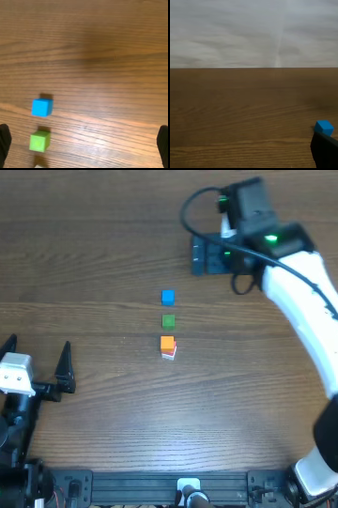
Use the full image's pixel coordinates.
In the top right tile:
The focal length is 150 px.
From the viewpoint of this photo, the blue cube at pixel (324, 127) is 12.9 inches away.
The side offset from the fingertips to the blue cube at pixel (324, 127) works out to 7.1 inches to the right.
